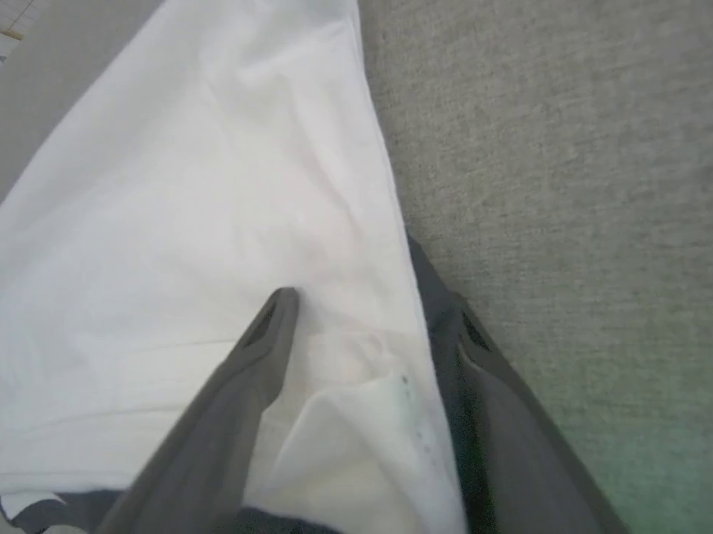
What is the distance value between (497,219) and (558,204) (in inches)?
0.54

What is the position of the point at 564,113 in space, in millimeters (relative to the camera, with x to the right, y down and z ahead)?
(49, -36, 84)

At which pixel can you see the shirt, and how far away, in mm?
(175, 222), 137 mm

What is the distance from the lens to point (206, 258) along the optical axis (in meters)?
0.13

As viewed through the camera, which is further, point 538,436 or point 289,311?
point 289,311

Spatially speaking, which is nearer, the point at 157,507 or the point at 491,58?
the point at 157,507

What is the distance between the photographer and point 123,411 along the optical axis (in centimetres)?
14.0

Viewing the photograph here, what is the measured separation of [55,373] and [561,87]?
0.23 meters

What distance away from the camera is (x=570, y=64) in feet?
0.27

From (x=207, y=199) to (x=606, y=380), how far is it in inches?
5.13

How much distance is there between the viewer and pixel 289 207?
11.6cm

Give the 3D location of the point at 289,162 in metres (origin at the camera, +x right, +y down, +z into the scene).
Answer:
(-0.022, -0.034, 0.117)

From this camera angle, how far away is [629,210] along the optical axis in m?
0.08

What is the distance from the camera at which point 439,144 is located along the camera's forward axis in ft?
0.33

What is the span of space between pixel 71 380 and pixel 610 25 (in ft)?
0.74

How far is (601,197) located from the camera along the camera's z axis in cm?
8.0

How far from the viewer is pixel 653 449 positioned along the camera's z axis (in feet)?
0.24

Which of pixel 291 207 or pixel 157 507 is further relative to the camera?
pixel 291 207
